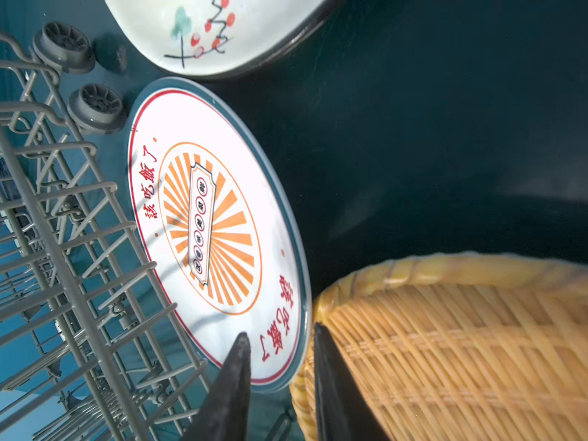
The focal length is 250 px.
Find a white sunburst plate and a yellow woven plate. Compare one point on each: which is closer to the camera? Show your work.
White sunburst plate: pixel (218, 230), depth: about 14.9 cm
Yellow woven plate: pixel (483, 345), depth: about 8.1 cm
Compare the depths: 8.1 < 14.9
Closer to the camera: yellow woven plate
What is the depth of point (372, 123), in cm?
9.6
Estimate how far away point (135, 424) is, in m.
0.110
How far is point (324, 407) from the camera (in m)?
0.069
